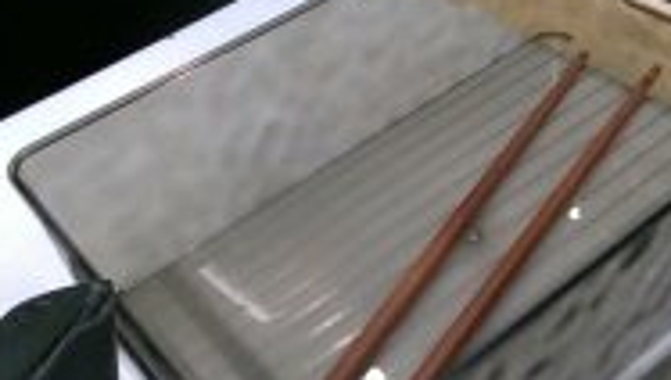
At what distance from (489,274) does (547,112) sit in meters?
0.097

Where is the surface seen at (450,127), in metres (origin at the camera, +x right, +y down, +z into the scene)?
(0.050, -0.027, 0.344)

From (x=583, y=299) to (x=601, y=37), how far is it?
20.6cm

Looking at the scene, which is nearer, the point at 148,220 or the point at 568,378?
the point at 568,378

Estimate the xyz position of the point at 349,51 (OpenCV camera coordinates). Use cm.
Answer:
(0.6, -5.4, 31.7)

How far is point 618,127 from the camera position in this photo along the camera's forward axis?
328 millimetres

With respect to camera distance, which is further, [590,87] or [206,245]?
[590,87]

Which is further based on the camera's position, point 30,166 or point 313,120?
point 313,120

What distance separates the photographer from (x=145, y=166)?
11.03 inches

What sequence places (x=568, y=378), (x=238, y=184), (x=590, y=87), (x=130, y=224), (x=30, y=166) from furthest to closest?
(x=590, y=87), (x=238, y=184), (x=130, y=224), (x=30, y=166), (x=568, y=378)

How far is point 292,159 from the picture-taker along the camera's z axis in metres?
0.324

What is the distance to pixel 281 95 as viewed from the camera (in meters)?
0.306

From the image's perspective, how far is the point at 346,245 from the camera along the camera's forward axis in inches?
11.92

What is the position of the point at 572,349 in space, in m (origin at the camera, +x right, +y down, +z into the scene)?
(0.062, 0.042, 0.204)

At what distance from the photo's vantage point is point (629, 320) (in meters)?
0.223

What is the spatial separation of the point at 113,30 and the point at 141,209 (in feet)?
1.345

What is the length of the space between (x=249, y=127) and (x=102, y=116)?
6.1 cm

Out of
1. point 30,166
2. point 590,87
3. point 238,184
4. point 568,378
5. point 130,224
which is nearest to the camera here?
point 568,378

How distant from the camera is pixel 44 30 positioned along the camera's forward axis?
2.003ft

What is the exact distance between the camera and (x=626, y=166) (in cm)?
31.5

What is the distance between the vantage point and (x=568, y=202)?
0.304 metres

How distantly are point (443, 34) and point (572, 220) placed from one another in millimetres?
102

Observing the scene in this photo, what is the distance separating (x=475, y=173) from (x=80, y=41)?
42.5cm
